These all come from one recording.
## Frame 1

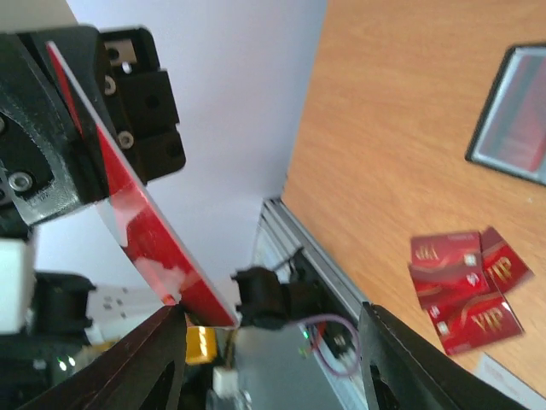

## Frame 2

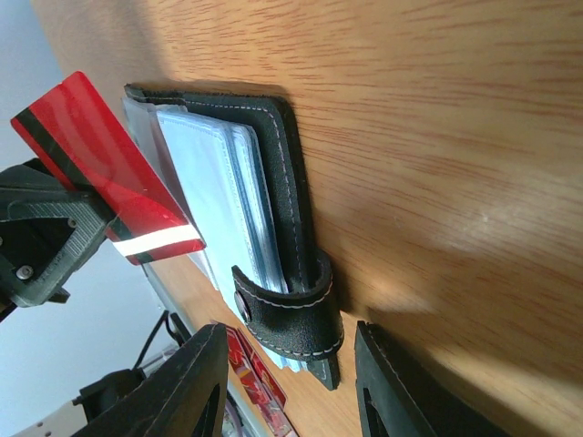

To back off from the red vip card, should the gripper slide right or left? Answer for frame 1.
left
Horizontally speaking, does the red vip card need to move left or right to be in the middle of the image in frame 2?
right
